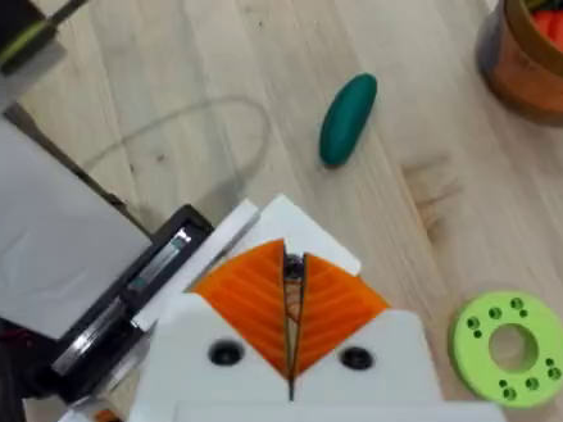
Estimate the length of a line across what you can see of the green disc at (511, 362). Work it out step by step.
Real span ≈ 8.7 cm
Opposite edges: (511, 291), (511, 405)
Span in pixels = 405 − 291 = 114 px
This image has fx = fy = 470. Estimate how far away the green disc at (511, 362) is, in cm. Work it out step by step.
Distance from the camera = focal length × real span / span in pixels = 470 × 8.7 / 114 = 35.9 cm
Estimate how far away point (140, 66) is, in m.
0.44
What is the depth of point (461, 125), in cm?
42.6
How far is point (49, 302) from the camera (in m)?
0.18
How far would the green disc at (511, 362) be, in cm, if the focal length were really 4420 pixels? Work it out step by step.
Distance from the camera = focal length × real span / span in pixels = 4420 × 8.7 / 114 = 337.3 cm
